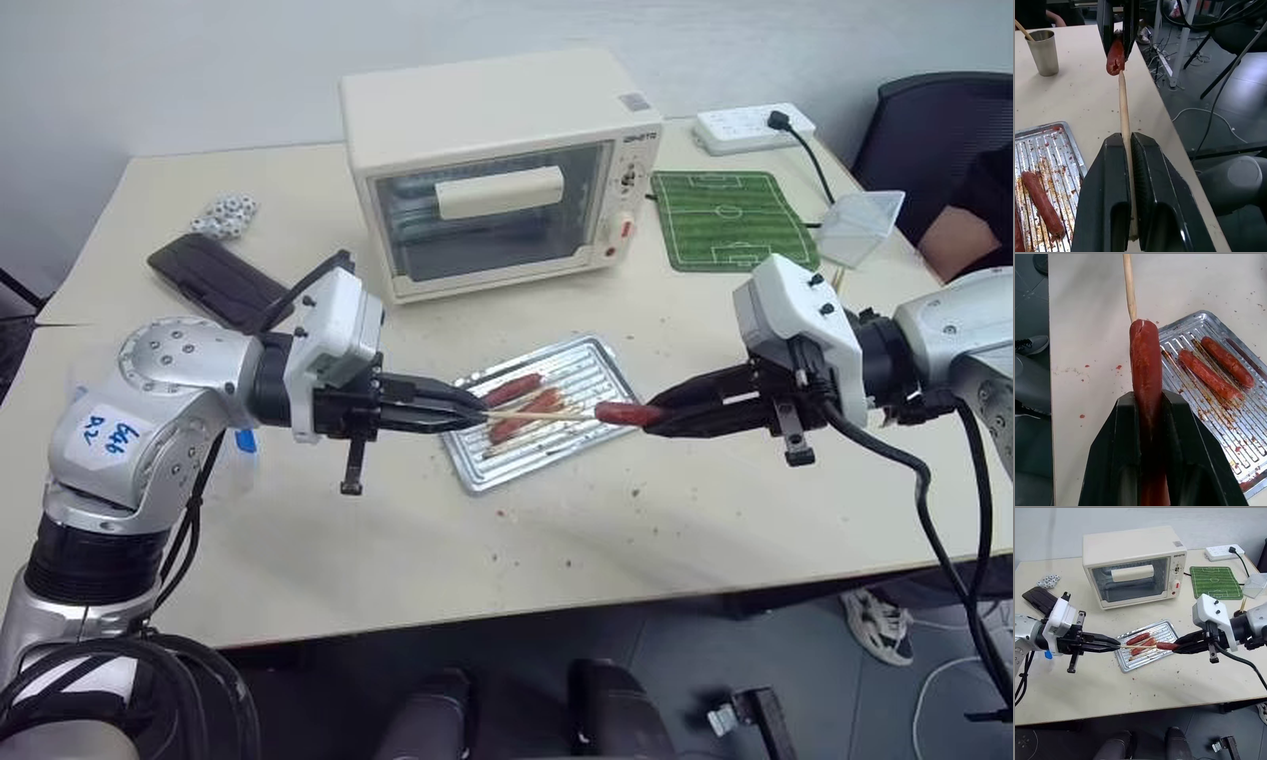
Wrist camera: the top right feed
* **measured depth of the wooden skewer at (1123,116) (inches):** 4.2
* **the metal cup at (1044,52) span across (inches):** 2.1
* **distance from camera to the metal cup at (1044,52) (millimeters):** 447
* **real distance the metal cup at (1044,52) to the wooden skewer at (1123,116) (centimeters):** 40.4
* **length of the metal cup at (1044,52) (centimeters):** 10.0
